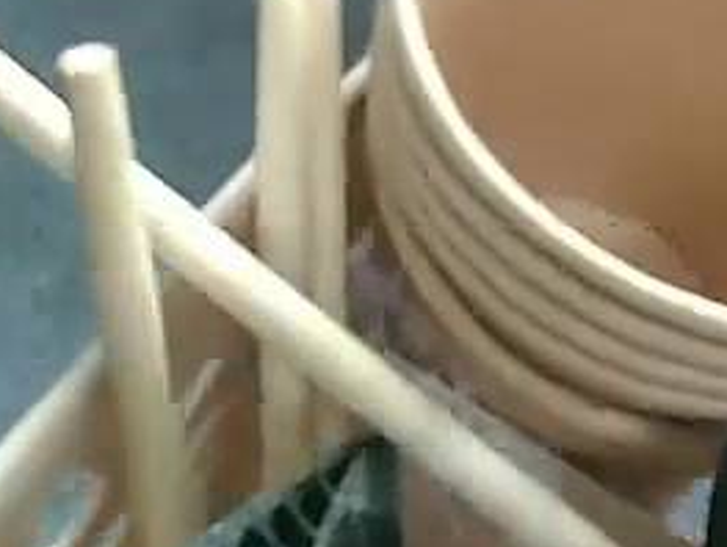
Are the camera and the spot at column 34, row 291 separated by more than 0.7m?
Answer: No
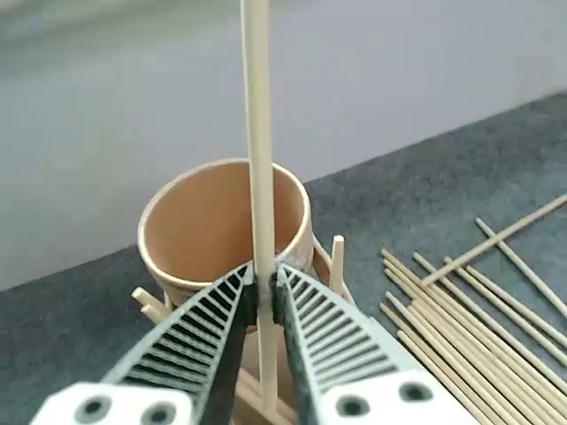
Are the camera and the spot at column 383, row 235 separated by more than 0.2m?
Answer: Yes
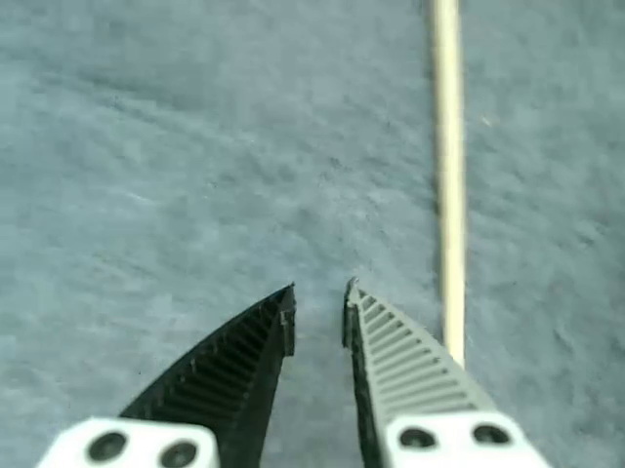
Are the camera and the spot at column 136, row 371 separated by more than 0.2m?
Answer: No
